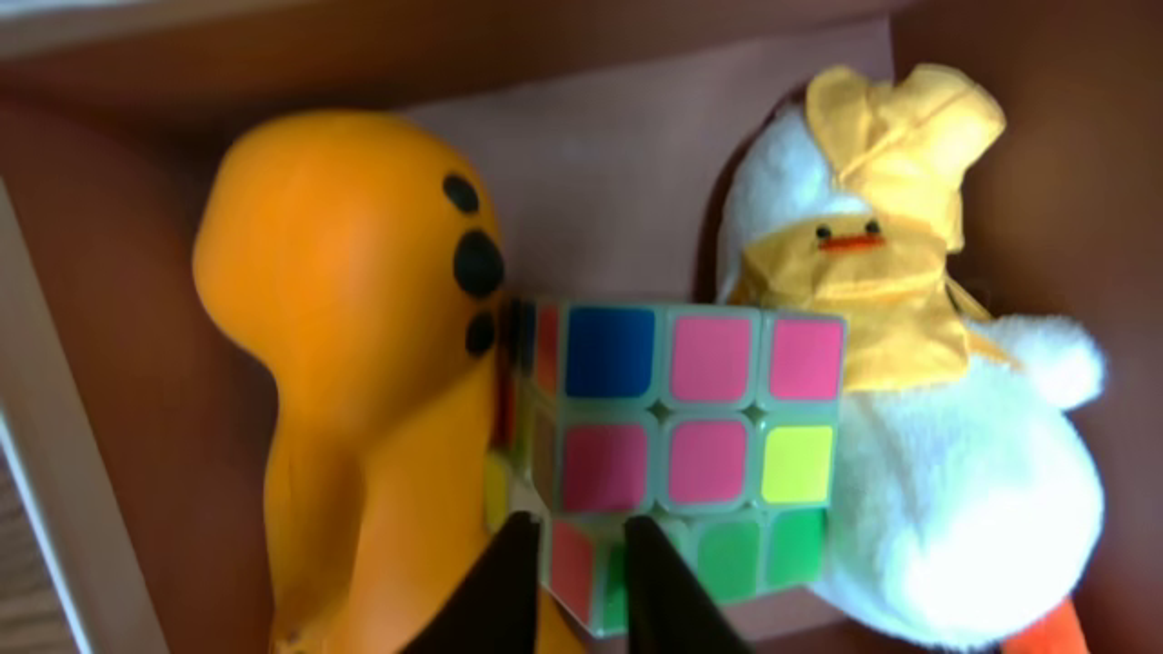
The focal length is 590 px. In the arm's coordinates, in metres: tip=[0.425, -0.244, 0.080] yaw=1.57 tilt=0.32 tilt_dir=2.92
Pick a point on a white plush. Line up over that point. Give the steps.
White plush: pixel (967, 491)
Where the gripper would land: (577, 530)
Offset right in the picture ≈ 0.072 m
Offset up in the picture ≈ 0.002 m
Picture right, in the arm's axes = (cos(yaw), sin(yaw)) = (cos(1.57), sin(1.57)) = (0.001, 1.000)
Picture up, in the arm's axes = (-sin(yaw), cos(yaw)) = (-1.000, 0.001)
Move = offset right × picture right + offset up × picture up = 0.072 × (0.001, 1.000) + 0.002 × (-1.000, 0.001) = (-0.002, 0.072) m
New position = tip + move = (0.425, -0.244) + (-0.002, 0.072) = (0.423, -0.172) m
Distance to move = √((-0.002)² + 0.072²) = 0.072 m
Already lined up (within 0.02 m)? 0.072 ≥ 0.02, so no
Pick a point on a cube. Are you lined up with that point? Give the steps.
Cube: pixel (709, 456)
Where the gripper would land: (577, 530)
Offset right in the picture ≈ 0.024 m
Offset up in the picture ≈ 0.009 m
Picture right, in the arm's axes = (cos(yaw), sin(yaw)) = (cos(1.57), sin(1.57)) = (0.001, 1.000)
Picture up, in the arm's axes = (-sin(yaw), cos(yaw)) = (-1.000, 0.001)
Move = offset right × picture right + offset up × picture up = 0.024 × (0.001, 1.000) + 0.009 × (-1.000, 0.001) = (-0.009, 0.024) m
New position = tip + move = (0.425, -0.244) + (-0.009, 0.024) = (0.416, -0.220) m
Distance to move = √((-0.009)² + 0.024²) = 0.026 m
Lined up (within 0.02 m)? 0.026 ≥ 0.02, so no
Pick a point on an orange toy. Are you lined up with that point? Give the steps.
Orange toy: pixel (349, 266)
Where the gripper would land: (577, 530)
Offset right in the picture ≈ -0.042 m
Offset up in the picture ≈ 0.042 m
Picture right, in the arm's axes = (cos(yaw), sin(yaw)) = (cos(1.57), sin(1.57)) = (0.001, 1.000)
Picture up, in the arm's axes = (-sin(yaw), cos(yaw)) = (-1.000, 0.001)
Move = offset right × picture right + offset up × picture up = -0.042 × (0.001, 1.000) + 0.042 × (-1.000, 0.001) = (-0.042, -0.042) m
New position = tip + move = (0.425, -0.244) + (-0.042, -0.042) = (0.383, -0.286) m
Distance to move = √((-0.042)² + (-0.042)²) = 0.059 m
Lined up (within 0.02 m)? 0.059 ≥ 0.02, so no
